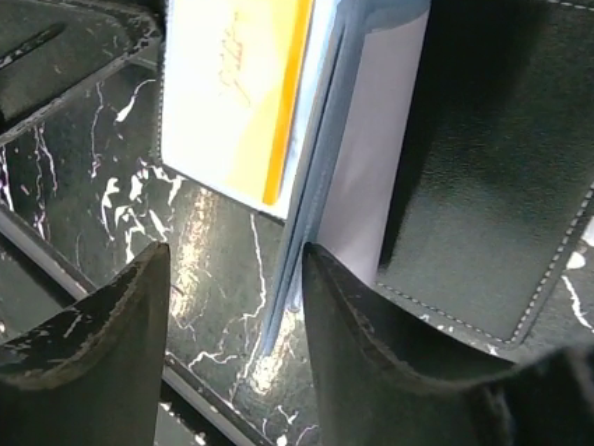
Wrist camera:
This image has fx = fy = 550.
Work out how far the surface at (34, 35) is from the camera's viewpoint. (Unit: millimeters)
185 mm
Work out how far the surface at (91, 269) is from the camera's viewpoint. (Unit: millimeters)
314 mm
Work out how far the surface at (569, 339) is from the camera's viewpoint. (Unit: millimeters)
171 mm
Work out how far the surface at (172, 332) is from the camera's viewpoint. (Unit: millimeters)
291 mm
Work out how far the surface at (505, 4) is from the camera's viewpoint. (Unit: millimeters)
143 mm
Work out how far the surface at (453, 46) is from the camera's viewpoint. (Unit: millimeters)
154 mm
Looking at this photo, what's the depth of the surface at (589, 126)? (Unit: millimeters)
144 mm
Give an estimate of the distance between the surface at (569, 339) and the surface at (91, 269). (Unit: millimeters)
246 mm
